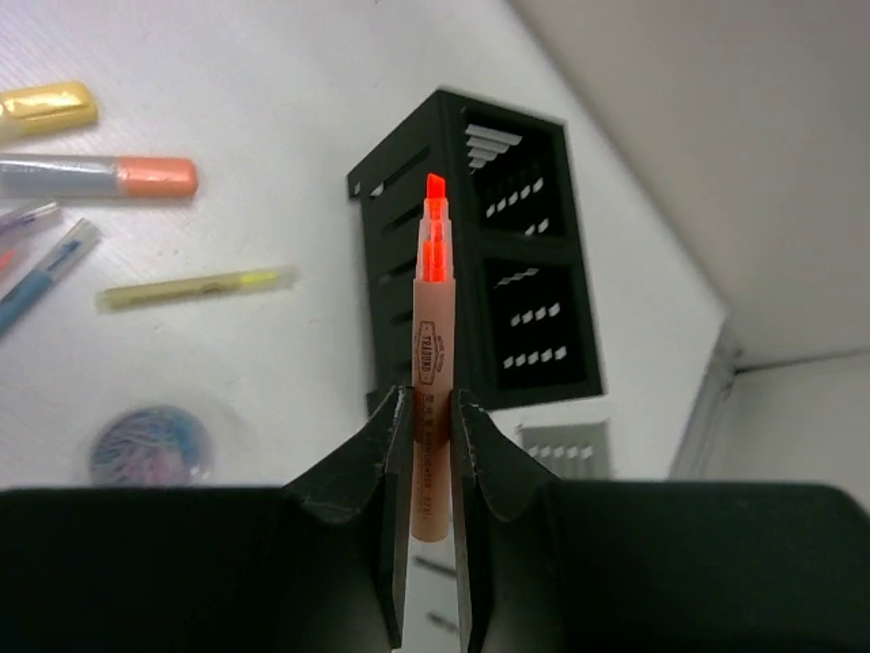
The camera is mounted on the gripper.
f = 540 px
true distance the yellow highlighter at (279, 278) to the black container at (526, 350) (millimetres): 178
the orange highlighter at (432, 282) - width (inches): 0.4
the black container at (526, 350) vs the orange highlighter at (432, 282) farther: black container
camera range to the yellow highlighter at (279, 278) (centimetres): 36.7
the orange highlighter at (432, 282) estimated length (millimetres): 98
